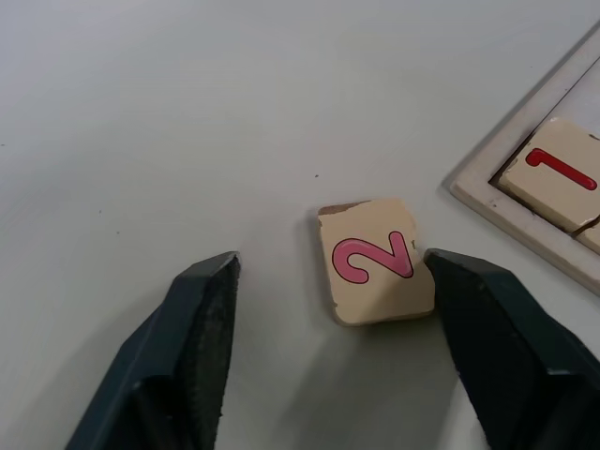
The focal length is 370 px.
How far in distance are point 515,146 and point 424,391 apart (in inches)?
3.36

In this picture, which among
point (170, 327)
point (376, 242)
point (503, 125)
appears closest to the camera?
point (170, 327)

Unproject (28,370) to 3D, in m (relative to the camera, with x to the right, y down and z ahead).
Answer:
(-0.067, 0.035, 0.088)

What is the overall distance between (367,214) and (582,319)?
0.207ft

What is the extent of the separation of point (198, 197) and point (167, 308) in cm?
5.6

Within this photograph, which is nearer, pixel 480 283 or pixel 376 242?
pixel 480 283

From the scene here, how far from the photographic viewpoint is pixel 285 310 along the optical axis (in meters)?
0.096

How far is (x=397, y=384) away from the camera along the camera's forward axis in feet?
0.288

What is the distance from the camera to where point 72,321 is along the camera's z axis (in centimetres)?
9.4

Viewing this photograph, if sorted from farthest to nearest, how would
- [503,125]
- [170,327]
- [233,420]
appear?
[503,125], [233,420], [170,327]

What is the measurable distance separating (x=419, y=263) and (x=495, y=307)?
0.114 ft

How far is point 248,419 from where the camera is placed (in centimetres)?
8.3

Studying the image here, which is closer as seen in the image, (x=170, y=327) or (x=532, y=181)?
(x=170, y=327)

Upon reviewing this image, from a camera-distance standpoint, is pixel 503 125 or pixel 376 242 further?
pixel 503 125

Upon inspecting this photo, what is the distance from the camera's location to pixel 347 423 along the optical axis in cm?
8.4

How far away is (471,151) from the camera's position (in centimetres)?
12.2

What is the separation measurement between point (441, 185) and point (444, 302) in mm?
46

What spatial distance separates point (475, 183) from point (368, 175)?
34 millimetres

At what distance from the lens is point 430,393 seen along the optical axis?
0.087 meters

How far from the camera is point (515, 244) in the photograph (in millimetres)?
107

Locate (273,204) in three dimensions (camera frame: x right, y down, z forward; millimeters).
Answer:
(-8, -6, 112)

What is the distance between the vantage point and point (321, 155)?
0.397 ft

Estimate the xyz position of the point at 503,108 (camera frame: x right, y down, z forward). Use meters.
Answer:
(0.073, -0.042, 0.132)
